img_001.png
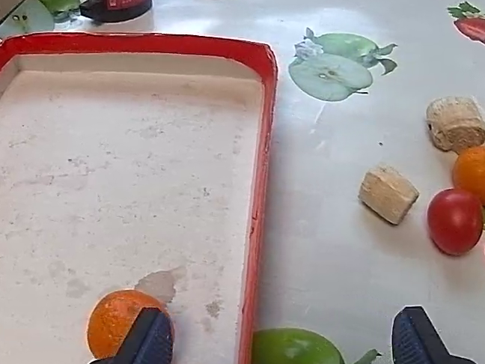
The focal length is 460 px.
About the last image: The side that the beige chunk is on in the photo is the right.
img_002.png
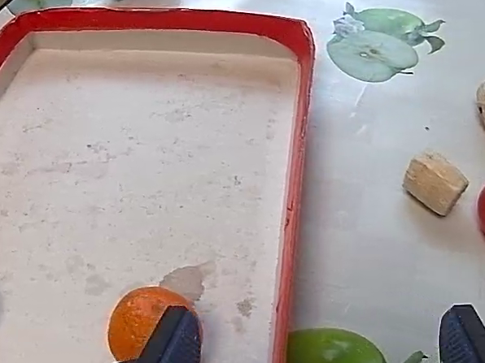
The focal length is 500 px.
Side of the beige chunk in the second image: right.
